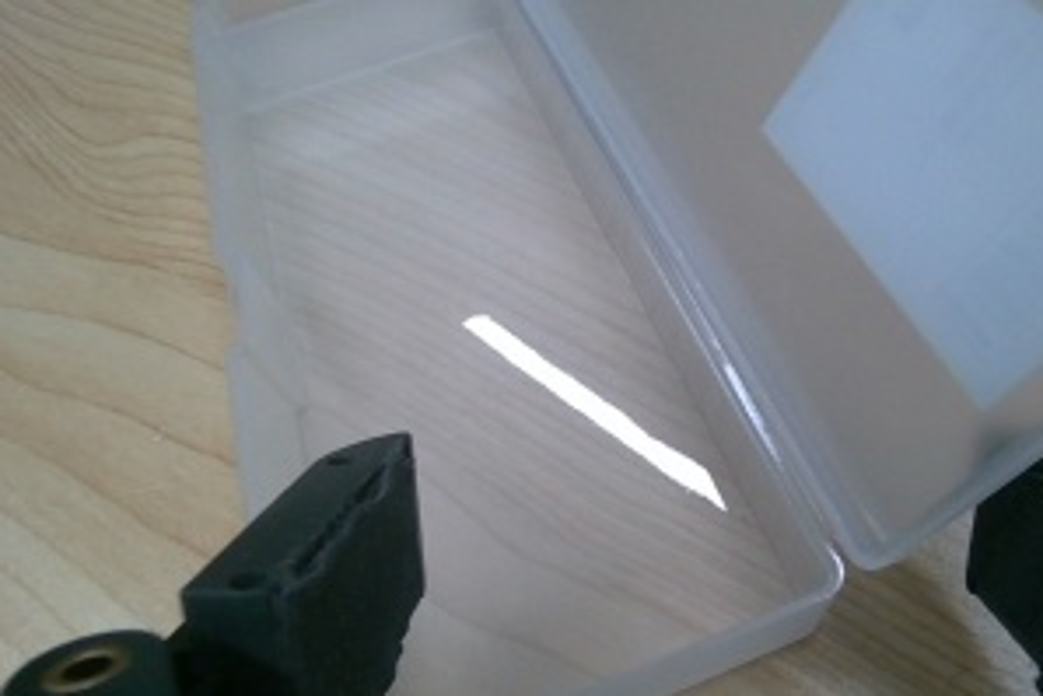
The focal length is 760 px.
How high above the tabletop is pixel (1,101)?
0 millimetres
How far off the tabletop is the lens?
111 millimetres
